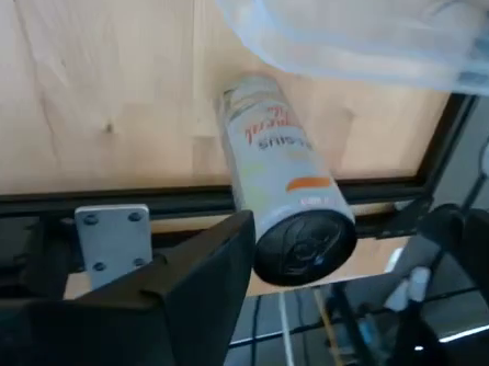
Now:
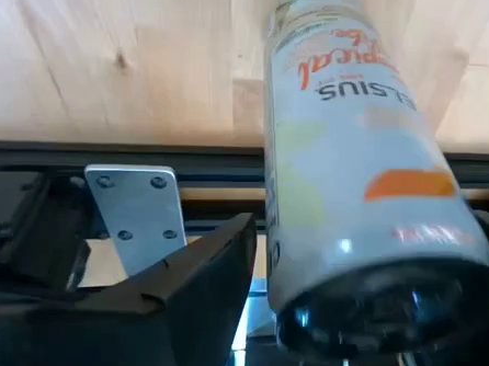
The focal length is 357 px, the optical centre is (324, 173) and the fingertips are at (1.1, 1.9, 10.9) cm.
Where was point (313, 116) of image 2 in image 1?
[257, 160]
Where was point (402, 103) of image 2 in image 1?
[303, 146]
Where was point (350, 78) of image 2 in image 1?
[274, 135]
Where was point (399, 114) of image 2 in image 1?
[302, 152]
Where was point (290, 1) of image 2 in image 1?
[233, 88]
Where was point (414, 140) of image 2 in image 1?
[310, 164]
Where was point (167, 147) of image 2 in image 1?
[140, 190]
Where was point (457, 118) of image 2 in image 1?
[354, 155]
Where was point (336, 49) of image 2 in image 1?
[265, 119]
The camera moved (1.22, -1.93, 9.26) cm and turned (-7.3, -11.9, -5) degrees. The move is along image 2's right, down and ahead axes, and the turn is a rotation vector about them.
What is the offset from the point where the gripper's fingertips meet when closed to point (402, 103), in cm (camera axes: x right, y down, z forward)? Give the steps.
Same point in image 1: (303, 146)
Lens distortion: small, but the point shifts too little to triangulate reliably
Depth by eye ≈ 10.3 cm
Right of the camera = (x − centre x) × depth ÷ focal length = (402 − 324) × 10.3 ÷ 357 = 2.3 cm
Down from the camera = (y − centre y) × depth ÷ focal length = (103 − 173) × 10.3 ÷ 357 = -2.0 cm
From the fingertips = (right, down, depth) − fingertips = (2.3, -2.0, 10.3) − (1.1, 1.9, 10.9) = (1.2, -3.9, -0.6) cm
Between the fingers? no
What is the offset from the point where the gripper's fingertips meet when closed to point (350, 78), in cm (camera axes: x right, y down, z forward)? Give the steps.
Same point in image 1: (274, 135)
Lens distortion: small
With the camera's turn undone = (274, 135) rotated by (7.3, 11.9, 5) degrees = (354, 87)
Parallax in y = 87 − 78 = 9 px, too small to triangulate
Depth by eye ≈ 10.4 cm
Right of the camera = (x − centre x) × depth ÷ focal length = (350 − 324) × 10.4 ÷ 357 = 0.8 cm
Down from the camera = (y − centre y) × depth ÷ focal length = (78 − 173) × 10.4 ÷ 357 = -2.8 cm
From the fingertips = (right, down, depth) − fingertips = (0.8, -2.8, 10.4) − (1.1, 1.9, 10.9) = (-0.3, -4.7, -0.5) cm
Between the fingers? no
